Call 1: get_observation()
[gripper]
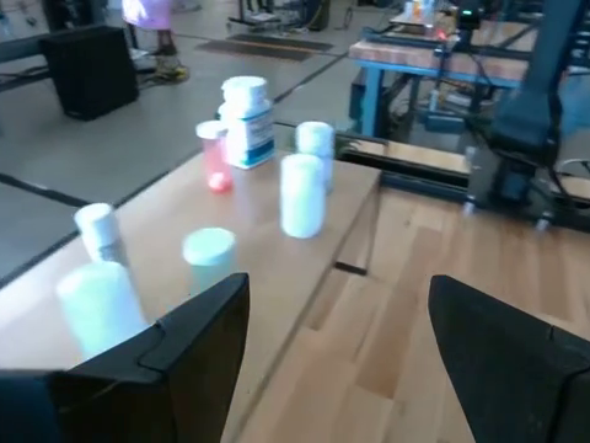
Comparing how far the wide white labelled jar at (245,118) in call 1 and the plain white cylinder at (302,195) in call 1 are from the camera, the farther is the wide white labelled jar.
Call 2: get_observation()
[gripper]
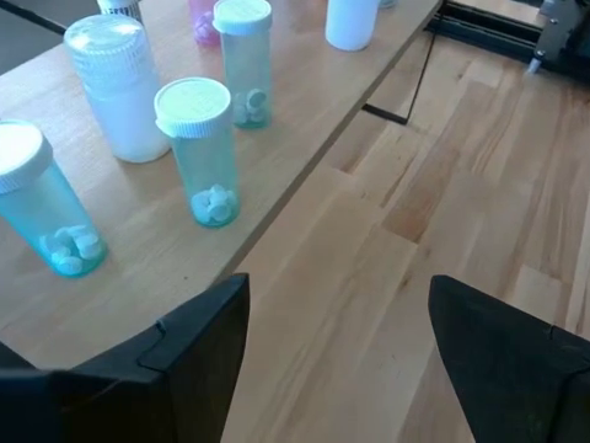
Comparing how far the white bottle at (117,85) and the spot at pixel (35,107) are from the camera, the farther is the spot at pixel (35,107).
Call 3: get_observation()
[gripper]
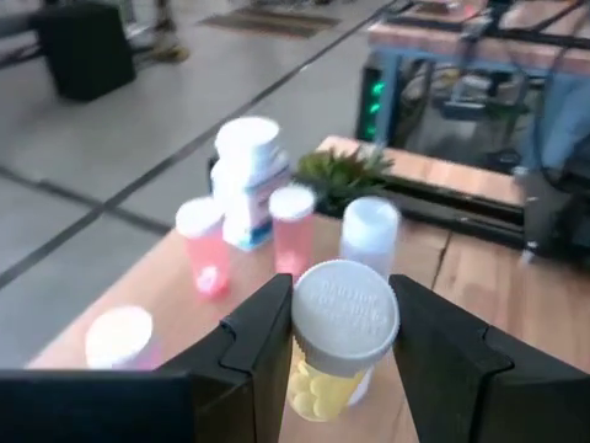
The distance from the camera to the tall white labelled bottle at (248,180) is 0.27m.
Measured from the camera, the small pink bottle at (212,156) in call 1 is 0.37m away.
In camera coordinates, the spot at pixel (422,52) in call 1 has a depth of 1.61m.
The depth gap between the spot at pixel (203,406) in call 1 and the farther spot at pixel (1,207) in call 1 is 2.09m.
